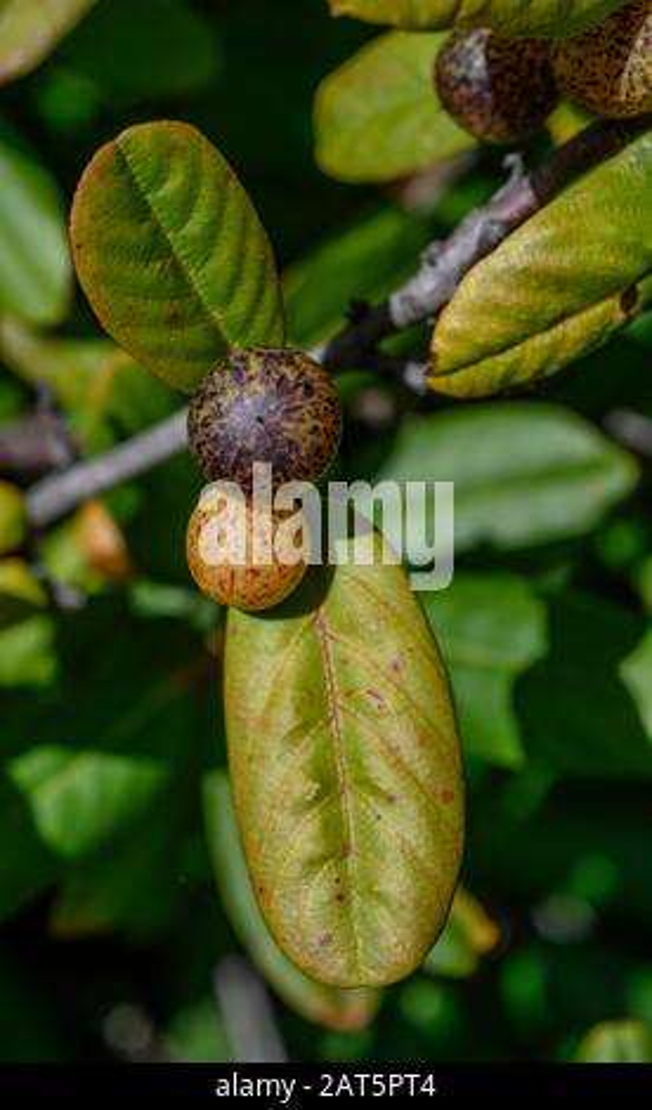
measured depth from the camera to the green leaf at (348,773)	19.0 cm
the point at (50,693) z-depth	26.5 cm
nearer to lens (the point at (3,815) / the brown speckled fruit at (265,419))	the brown speckled fruit at (265,419)
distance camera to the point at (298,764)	19.0 cm
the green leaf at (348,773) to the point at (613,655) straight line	6.7 cm
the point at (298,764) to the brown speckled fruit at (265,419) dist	2.9 cm
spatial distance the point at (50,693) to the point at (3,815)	1.6 cm
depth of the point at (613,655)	25.0 cm
